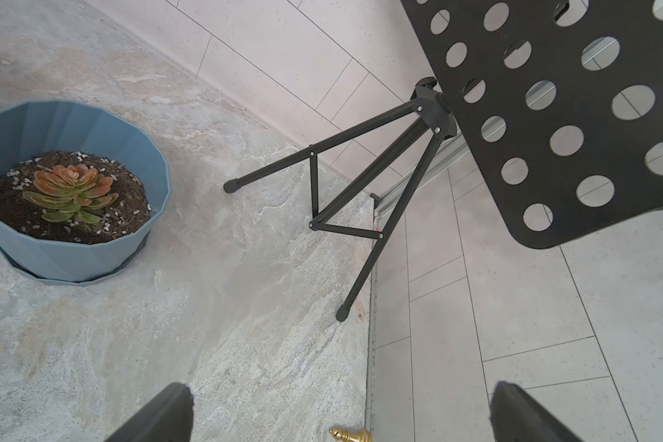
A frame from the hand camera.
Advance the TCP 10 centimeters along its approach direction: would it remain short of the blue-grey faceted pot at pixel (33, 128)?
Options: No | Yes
Yes

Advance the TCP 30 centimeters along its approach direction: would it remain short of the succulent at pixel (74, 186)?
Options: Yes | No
No

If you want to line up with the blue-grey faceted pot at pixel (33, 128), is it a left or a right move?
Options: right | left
left

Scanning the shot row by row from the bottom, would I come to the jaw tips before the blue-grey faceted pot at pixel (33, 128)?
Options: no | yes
yes

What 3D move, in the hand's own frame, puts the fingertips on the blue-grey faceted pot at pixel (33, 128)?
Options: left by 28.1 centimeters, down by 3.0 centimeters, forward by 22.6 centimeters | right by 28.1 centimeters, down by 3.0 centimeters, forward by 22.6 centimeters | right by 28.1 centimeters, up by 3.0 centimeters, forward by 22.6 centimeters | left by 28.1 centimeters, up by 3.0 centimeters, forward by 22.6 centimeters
left by 28.1 centimeters, up by 3.0 centimeters, forward by 22.6 centimeters

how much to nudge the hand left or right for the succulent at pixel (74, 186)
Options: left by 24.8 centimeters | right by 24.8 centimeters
left by 24.8 centimeters

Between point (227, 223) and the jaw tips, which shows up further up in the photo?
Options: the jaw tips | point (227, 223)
point (227, 223)

